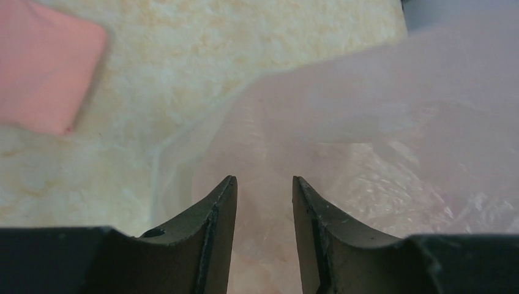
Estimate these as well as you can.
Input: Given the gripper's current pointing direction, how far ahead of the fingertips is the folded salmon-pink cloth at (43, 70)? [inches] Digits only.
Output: 8.3
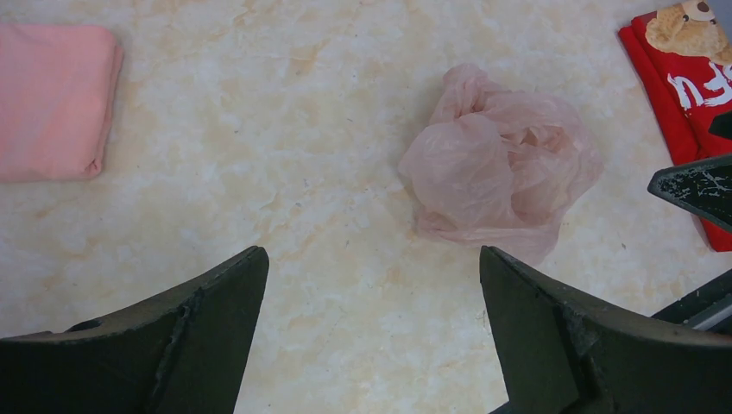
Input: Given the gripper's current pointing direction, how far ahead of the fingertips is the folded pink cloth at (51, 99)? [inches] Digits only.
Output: 9.5
